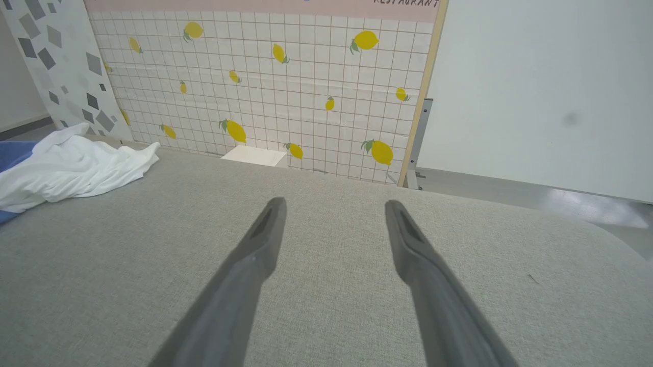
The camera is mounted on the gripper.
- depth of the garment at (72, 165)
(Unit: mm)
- about 407 millimeters
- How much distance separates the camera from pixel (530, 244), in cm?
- about 32.8 centimeters
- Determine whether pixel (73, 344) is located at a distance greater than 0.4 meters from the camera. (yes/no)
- no
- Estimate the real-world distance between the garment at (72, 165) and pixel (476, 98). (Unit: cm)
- about 109.9 centimeters
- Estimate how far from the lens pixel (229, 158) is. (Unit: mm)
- about 907 millimeters
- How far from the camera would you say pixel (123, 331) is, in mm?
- about 206 millimeters
